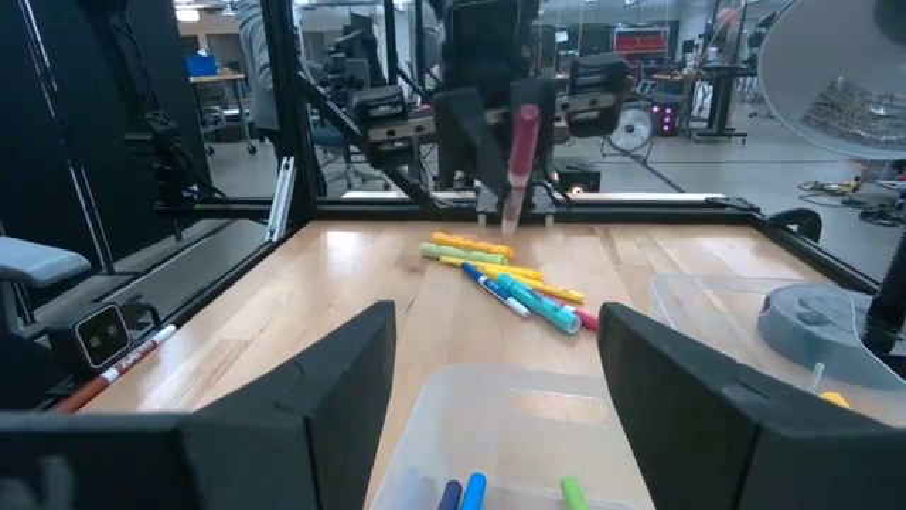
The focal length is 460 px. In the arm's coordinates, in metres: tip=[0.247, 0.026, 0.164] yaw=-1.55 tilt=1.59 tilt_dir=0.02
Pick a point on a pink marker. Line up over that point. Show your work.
Pink marker: at (527, 122)
Where the gripper would land: below the image
Error right in the image ≈ 0.033 m
Error up in the image ≈ 0.172 m
Image right, in the arm's axes = (cos(yaw), sin(yaw)) = (cos(-1.55), sin(-1.55)) = (0.021, -1.000)
Image up, in the arm's axes = (-sin(yaw), cos(yaw)) = (1.000, 0.021)
Move = error right * image right + error up * image up = 0.033 * (0.021, -1.000) + 0.172 * (1.000, 0.021) = (0.173, -0.029) m
New position = tip + move = (0.247, 0.026) + (0.173, -0.029) = (0.420, -0.003) m
Distance to move = sqrt(0.173^2 + (-0.029)^2) = 0.175 m
Lined up already (within 0.02 m)? 0.175 >= 0.02, so no
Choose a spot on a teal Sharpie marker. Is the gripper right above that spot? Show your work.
Teal Sharpie marker: at (558, 313)
Where the gripper would land: below the image
Error right in the image ≈ 0.094 m
Error up in the image ≈ 0.317 m
Image right, in the arm's axes = (cos(yaw), sin(yaw)) = (cos(-1.55), sin(-1.55)) = (0.021, -1.000)
Image up, in the arm's axes = (-sin(yaw), cos(yaw)) = (1.000, 0.021)
Move = error right * image right + error up * image up = 0.094 * (0.021, -1.000) + 0.317 * (1.000, 0.021) = (0.319, -0.087) m
New position = tip + move = (0.247, 0.026) + (0.319, -0.087) = (0.566, -0.061) m
Distance to move = sqrt(0.319^2 + (-0.087)^2) = 0.331 m
Lined up (within 0.02 m)? 0.331 >= 0.02, so no
